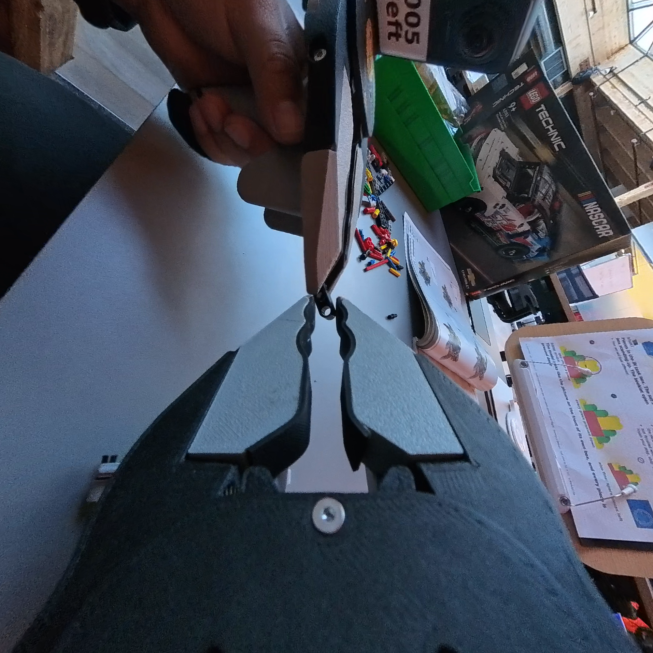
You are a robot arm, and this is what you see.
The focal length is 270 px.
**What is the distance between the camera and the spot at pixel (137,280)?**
The spot at pixel (137,280) sits about 15.0 centimetres away.

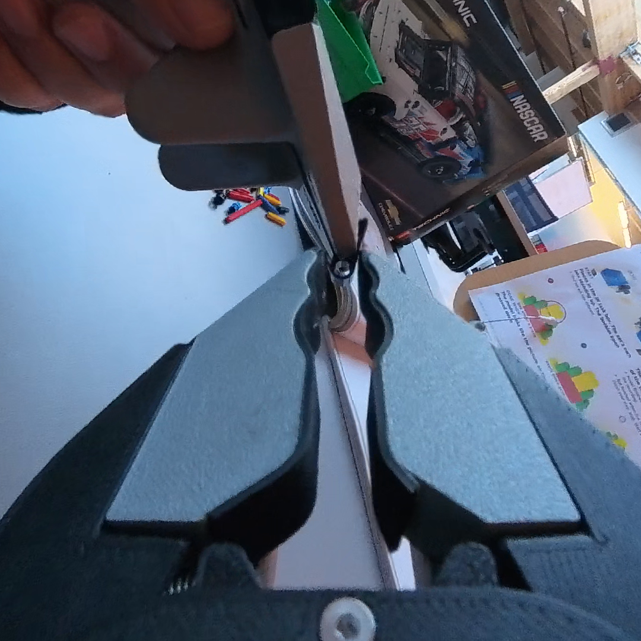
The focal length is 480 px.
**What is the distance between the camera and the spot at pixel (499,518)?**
The spot at pixel (499,518) sits about 6.5 centimetres away.

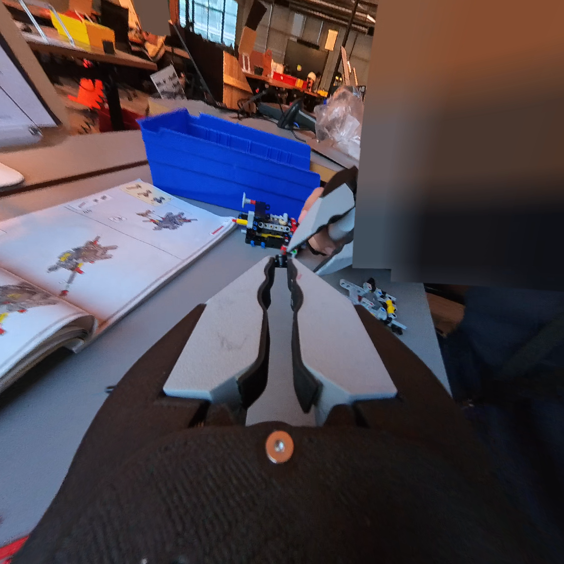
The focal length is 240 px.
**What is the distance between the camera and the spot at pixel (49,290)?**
The spot at pixel (49,290) sits about 21.6 centimetres away.

